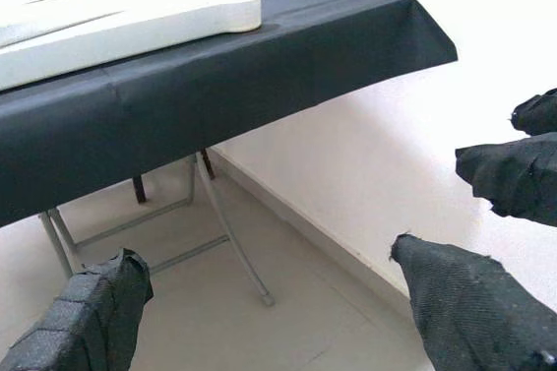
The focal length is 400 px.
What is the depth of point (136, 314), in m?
0.09
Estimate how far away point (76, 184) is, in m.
0.45
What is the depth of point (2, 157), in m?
0.41
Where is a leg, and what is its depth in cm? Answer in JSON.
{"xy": [269, 300], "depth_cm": 108.0}
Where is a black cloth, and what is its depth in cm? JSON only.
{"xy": [22, 151], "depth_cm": 41.3}
